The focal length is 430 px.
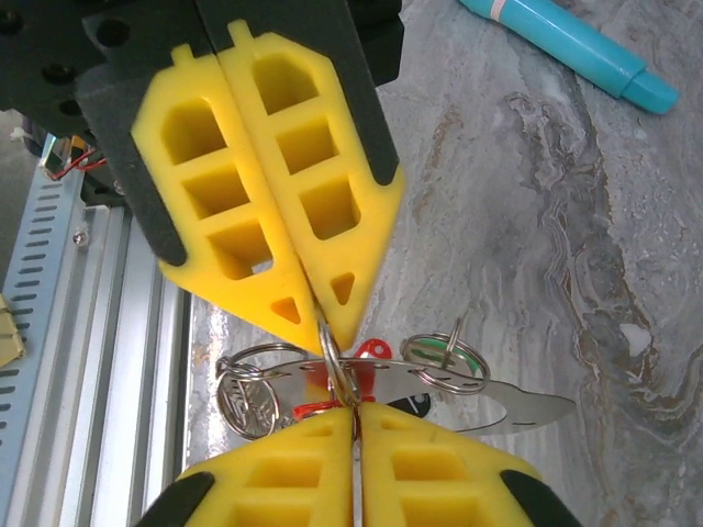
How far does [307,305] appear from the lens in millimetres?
86

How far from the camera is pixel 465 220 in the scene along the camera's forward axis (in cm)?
32.0

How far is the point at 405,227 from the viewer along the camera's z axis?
31.9 cm

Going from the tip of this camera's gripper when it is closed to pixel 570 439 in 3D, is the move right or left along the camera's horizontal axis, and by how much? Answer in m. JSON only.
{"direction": "right", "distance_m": 0.128}

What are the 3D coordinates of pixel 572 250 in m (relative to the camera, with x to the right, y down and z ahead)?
(0.157, -0.009, 0.306)

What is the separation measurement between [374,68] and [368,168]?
0.063 m

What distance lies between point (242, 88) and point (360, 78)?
22mm

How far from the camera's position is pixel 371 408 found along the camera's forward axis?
87mm

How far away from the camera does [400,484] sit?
0.061m

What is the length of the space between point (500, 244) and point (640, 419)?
0.453ft

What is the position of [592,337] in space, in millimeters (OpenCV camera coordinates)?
(156, 48, 277)

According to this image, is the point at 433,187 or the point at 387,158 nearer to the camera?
the point at 387,158

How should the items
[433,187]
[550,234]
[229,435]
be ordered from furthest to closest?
[433,187] > [550,234] > [229,435]

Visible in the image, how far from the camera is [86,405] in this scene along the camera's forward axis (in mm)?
271

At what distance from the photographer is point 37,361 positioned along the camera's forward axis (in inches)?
11.18

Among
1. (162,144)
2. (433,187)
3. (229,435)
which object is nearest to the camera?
(162,144)

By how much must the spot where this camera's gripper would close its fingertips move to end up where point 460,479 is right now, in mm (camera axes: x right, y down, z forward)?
(15, -2, -28)

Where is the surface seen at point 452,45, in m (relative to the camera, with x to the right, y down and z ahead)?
(0.094, -0.208, 0.405)

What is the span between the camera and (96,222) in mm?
332

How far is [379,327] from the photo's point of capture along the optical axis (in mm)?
286

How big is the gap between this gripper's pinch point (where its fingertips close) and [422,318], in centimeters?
19.9

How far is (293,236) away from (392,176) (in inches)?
0.89

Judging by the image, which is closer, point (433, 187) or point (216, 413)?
point (216, 413)

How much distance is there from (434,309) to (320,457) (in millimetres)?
228

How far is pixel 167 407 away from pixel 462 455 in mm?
250

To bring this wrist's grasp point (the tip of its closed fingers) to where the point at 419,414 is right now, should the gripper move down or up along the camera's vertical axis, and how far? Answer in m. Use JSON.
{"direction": "down", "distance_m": 0.056}
